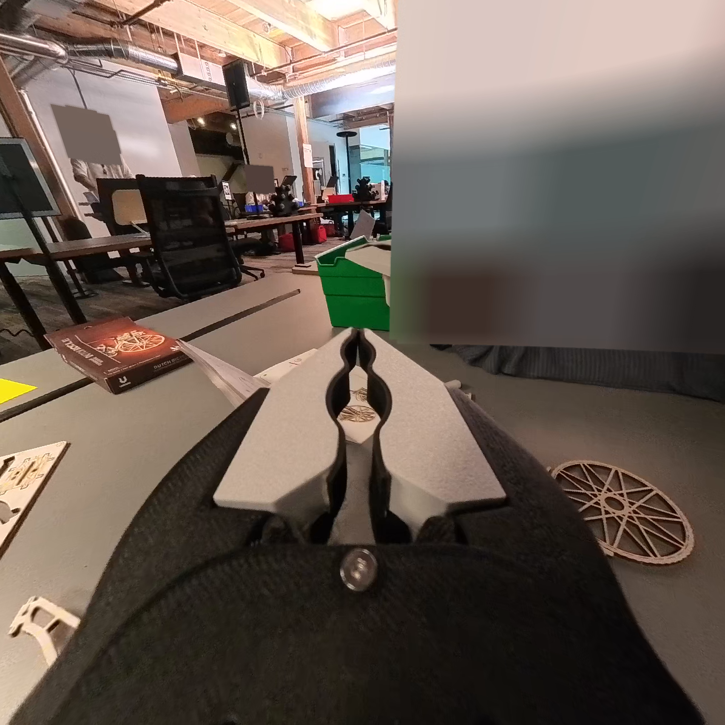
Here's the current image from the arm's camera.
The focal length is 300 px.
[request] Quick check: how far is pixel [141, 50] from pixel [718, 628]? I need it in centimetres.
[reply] 679.4 centimeters
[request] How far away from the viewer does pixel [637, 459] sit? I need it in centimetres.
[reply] 21.1 centimeters
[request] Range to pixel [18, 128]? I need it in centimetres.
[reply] 325.1 centimeters
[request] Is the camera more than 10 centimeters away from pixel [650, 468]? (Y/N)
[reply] Y
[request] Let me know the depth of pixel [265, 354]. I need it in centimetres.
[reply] 38.3 centimeters
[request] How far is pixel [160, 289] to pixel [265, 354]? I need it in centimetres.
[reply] 196.2 centimeters
